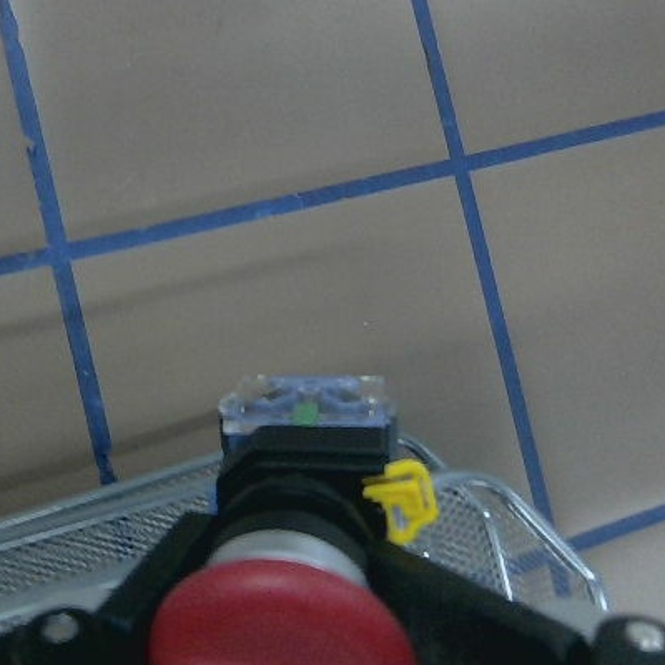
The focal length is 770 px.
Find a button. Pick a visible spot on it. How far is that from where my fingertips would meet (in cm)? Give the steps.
Where the fingertips would meet: pixel (279, 549), depth ~ 16.0 cm
Button: pixel (278, 610), depth ~ 11.2 cm
Ahead = object depth - fingertip depth = 11.2 - 16.0 = -4.8 cm
Right of the fingertips ~ -0.3 cm
Down from the fingertips ~ -0.9 cm
Straight-line distance = sqrt(ahead**2 + right**2 + down**2) = sqrt((-4.8)**2 + (-0.3)**2 + (-0.9)**2) = 4.9 cm
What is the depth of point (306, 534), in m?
0.13
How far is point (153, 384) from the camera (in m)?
0.40
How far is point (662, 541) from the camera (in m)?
0.46
